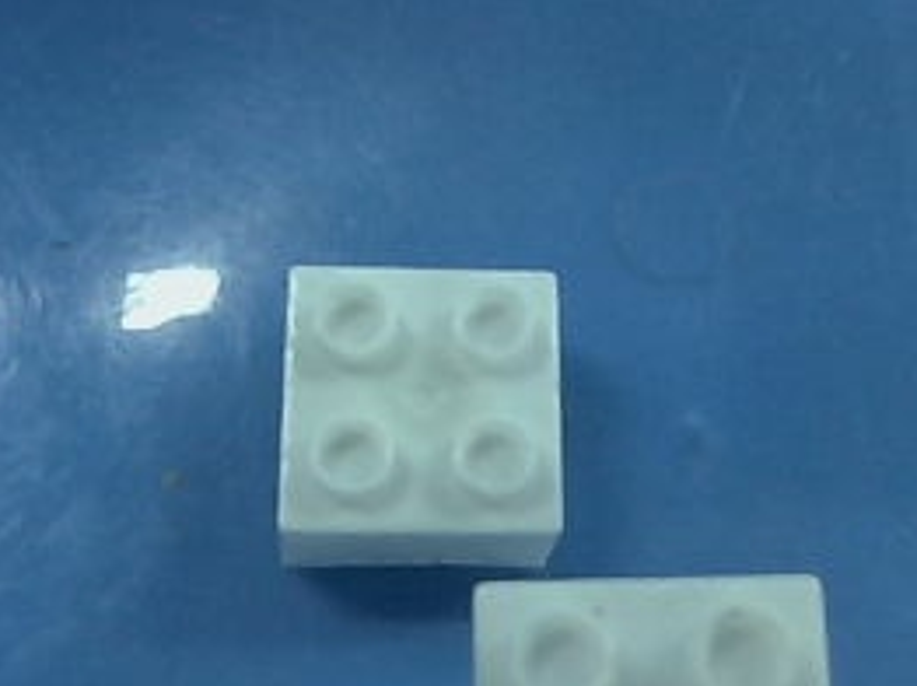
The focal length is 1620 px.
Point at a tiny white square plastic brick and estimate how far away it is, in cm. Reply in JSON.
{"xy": [421, 369], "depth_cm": 18.8}
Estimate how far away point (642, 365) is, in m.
0.212
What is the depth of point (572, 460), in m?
0.206
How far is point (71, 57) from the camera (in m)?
0.219
